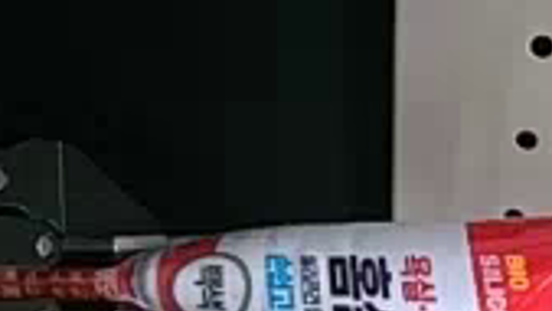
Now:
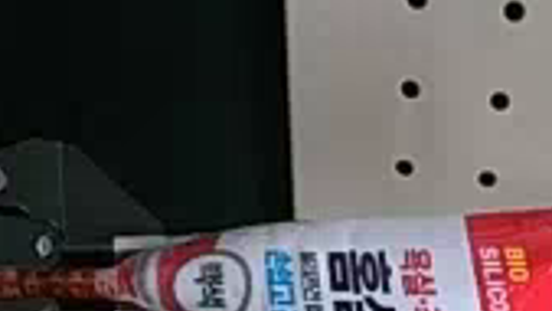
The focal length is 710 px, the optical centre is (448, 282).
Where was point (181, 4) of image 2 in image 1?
out of view
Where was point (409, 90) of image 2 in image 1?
[540, 46]
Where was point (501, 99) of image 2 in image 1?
out of view
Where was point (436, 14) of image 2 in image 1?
out of view
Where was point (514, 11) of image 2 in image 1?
out of view
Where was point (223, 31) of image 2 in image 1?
out of view
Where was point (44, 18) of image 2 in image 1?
out of view
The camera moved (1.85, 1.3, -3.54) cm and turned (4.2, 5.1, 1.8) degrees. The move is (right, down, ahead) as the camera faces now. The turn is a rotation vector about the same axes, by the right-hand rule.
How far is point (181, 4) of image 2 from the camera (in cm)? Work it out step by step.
In image 1: out of view, so can't triangulate
Estimated depth ≈ 23.9 cm
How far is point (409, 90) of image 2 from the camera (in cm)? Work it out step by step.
In image 1: (540, 46)
Lens distortion: small
Without the rotation = (540, 46) rotated by (-4.2, -5.1, -1.8) degrees = (469, 102)
Shift in x = 469 - 409 = 60 px
Pixels from centre = 469 - 448 = 21 px
Depth = (focal length * move right - pixels from centre * move ahead) / shift = (710 * 1.85 - 21 * (-3.54)) / 60 = (1313.5 - (-74.34)) / 60 = 1387.84 / 60 = 23.1 cm
